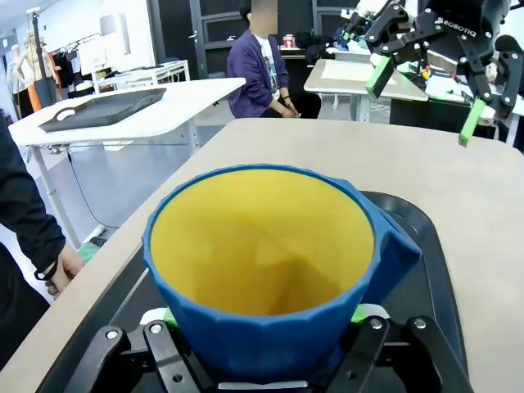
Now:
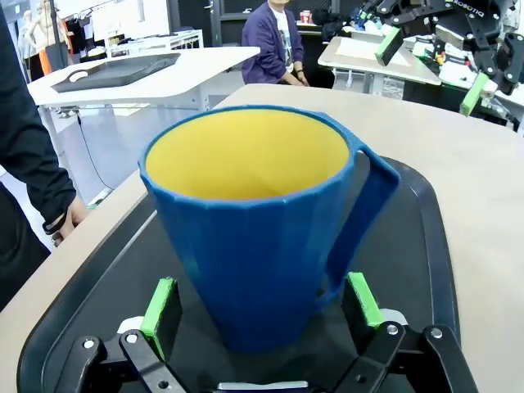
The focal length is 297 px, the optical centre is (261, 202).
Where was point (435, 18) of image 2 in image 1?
[425, 43]
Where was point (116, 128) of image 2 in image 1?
[107, 163]
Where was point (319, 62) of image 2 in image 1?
[305, 88]
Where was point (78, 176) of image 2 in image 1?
[70, 214]
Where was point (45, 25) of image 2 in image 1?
[32, 60]
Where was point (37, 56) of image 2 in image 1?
[26, 91]
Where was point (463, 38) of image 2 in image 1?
[456, 63]
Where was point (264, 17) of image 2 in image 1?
[249, 45]
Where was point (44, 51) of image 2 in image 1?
[32, 86]
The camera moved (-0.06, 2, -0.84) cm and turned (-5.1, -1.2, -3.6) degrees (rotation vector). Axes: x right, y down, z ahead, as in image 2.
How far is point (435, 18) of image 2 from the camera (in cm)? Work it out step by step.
Match in image 1: (425, 43)
Lens distortion: too large to triangulate
Depth: about 20.5 cm
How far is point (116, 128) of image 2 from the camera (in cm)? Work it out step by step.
Match in image 1: (107, 163)
Lens distortion: too large to triangulate
Depth: about 266.6 cm
